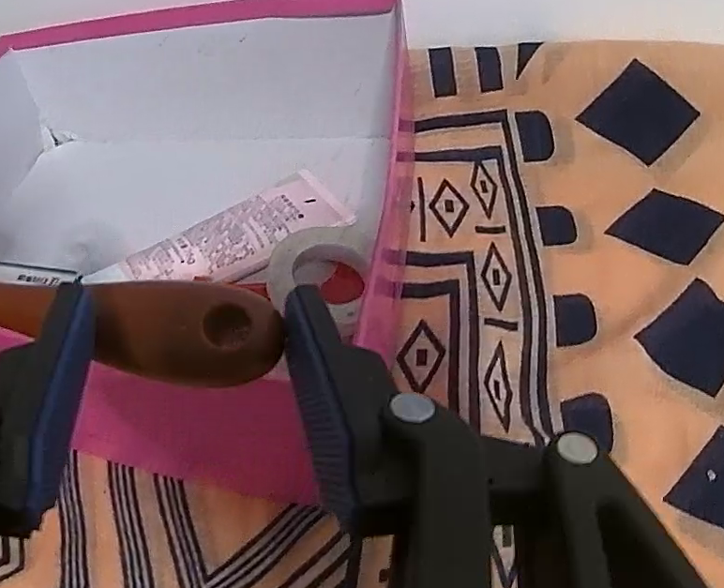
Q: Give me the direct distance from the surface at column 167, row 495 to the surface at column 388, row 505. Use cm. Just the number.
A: 18.4
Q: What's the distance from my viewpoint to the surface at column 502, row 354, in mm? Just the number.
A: 265
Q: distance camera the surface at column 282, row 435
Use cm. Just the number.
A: 17.3
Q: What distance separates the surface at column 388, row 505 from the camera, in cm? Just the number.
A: 7.7
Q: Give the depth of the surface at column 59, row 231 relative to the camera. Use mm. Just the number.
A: 339
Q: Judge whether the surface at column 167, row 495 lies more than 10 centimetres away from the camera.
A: Yes
